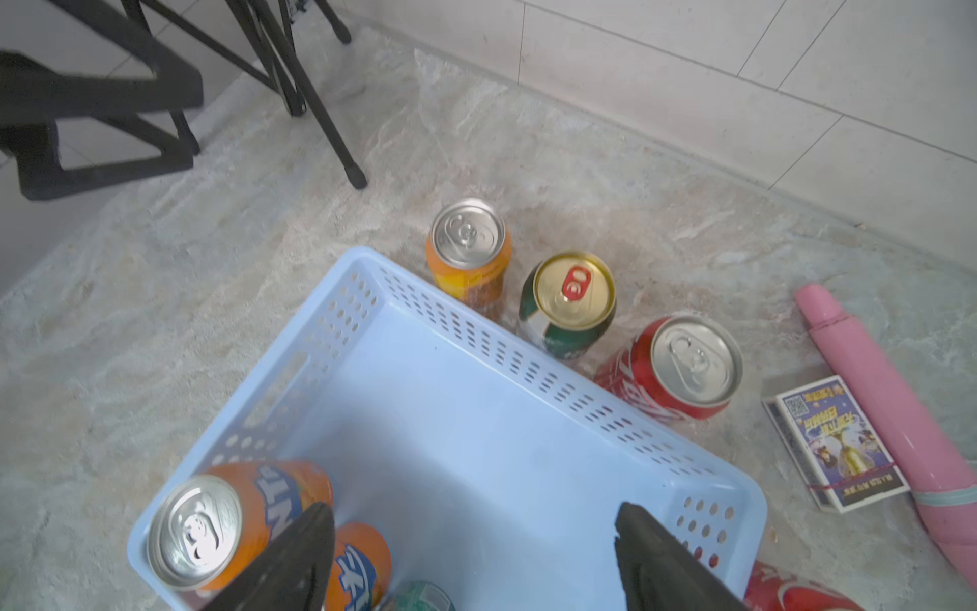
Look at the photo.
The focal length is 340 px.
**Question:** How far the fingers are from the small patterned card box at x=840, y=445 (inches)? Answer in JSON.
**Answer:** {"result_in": 14}

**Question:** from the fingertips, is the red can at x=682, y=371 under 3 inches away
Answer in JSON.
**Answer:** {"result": false}

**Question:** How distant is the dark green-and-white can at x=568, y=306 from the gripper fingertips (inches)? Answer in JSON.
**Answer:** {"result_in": 6}

